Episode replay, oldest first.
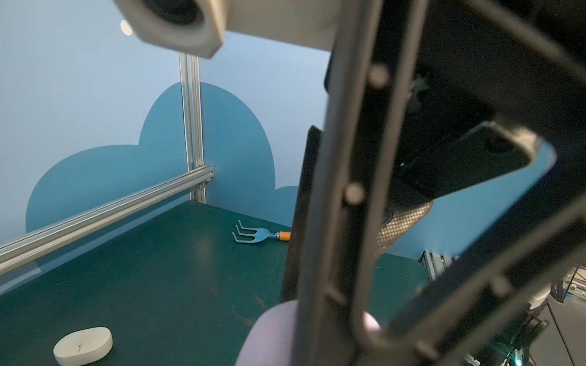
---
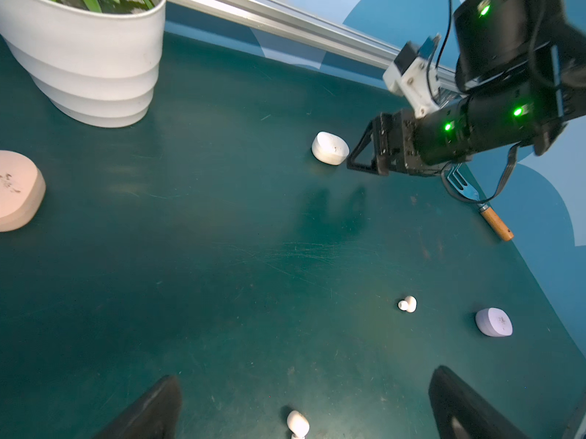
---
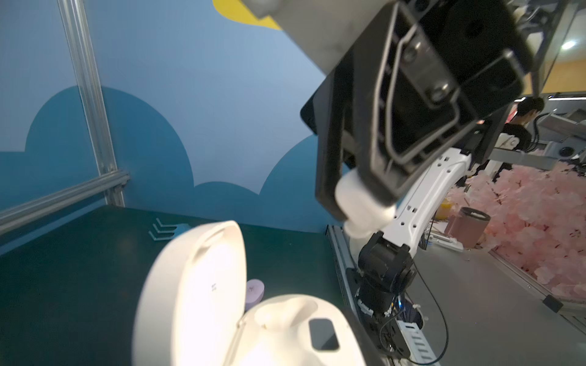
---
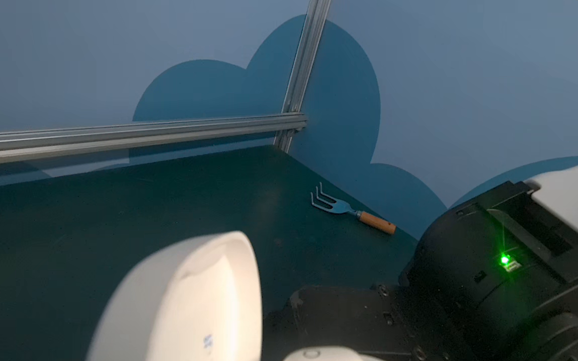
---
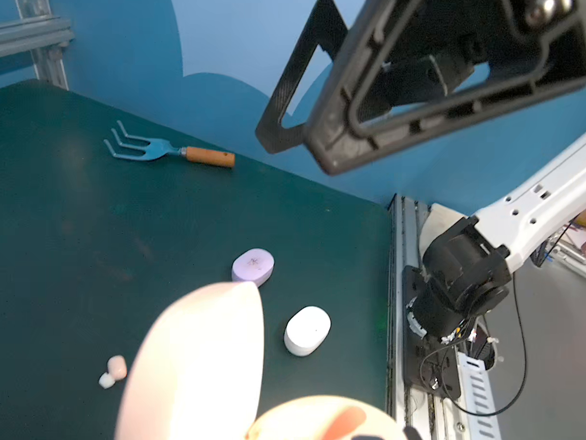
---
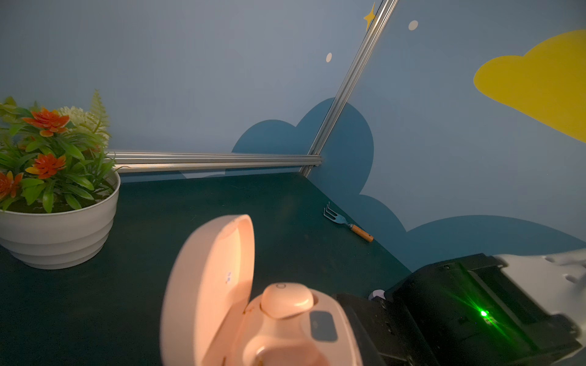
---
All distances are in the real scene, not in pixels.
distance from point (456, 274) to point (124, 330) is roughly three hundred seventy-four millimetres
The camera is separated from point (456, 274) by one hundred fifty-five millimetres.
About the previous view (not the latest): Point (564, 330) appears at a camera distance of four hundred ninety-three millimetres.
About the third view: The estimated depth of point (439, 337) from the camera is three hundred ninety-three millimetres.
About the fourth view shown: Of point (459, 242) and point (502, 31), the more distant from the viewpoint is point (502, 31).
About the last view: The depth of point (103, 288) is two hundred ninety-one millimetres.
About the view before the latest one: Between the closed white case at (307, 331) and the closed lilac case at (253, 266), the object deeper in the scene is the closed lilac case.
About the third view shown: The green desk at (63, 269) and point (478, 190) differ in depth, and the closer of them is the green desk at (63, 269).
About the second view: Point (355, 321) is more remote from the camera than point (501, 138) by sixty-three millimetres.
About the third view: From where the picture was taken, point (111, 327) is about three hundred twenty-eight millimetres away.
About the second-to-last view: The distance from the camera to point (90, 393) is two hundred ninety millimetres.
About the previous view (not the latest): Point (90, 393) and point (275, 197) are three hundred sixty-seven millimetres apart.
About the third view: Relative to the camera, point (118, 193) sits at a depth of six hundred fifty-seven millimetres.
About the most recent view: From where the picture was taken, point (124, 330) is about two hundred sixty-seven millimetres away.
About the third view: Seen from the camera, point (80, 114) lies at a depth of five hundred forty-seven millimetres.
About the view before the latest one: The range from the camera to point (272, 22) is five hundred seventy-nine millimetres.
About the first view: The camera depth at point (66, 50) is four hundred eighty-four millimetres.
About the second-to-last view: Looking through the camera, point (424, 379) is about three hundred fifty-seven millimetres away.
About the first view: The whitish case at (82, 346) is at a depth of three hundred twenty-six millimetres.
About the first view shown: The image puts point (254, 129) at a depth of seven hundred thirty-two millimetres.
